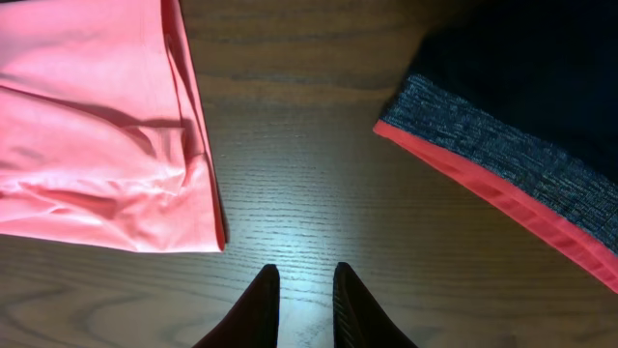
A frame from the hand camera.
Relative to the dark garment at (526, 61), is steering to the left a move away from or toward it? away from
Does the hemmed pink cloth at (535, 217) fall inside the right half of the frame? yes
